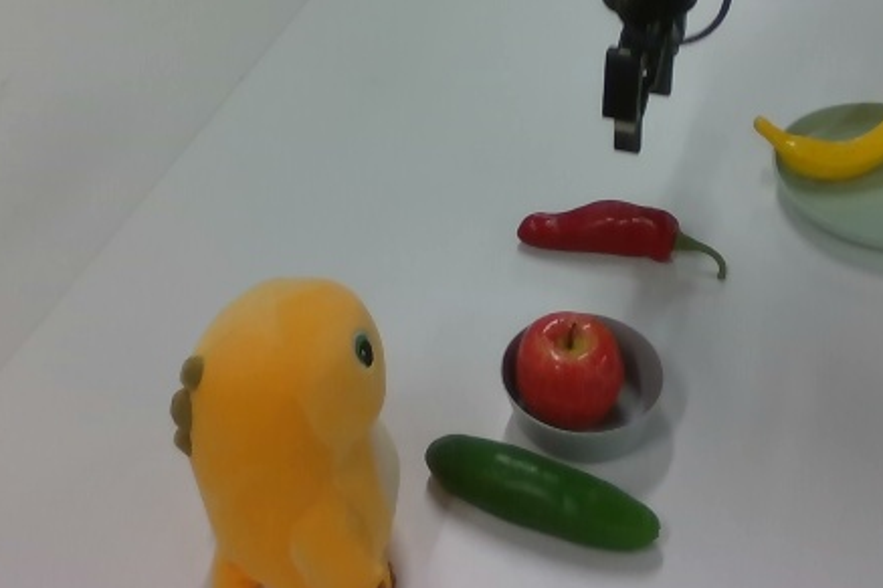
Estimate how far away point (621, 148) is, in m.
0.99
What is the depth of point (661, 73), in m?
1.05
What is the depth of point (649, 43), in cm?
94.8
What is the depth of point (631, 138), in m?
0.98
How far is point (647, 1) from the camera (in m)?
0.93
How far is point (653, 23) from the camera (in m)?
0.94
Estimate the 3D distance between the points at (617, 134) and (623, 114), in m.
0.04
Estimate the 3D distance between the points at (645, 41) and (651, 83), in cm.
3.6
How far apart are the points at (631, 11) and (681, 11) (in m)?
0.04
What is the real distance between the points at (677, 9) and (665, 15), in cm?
1.0
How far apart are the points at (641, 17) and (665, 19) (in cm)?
1.8
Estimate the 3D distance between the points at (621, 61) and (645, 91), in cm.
4.7
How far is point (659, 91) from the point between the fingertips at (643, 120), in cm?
4.4
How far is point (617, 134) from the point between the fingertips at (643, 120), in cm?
6.0
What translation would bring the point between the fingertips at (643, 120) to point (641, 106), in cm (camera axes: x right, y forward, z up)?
-1.5, -7.1, 1.1
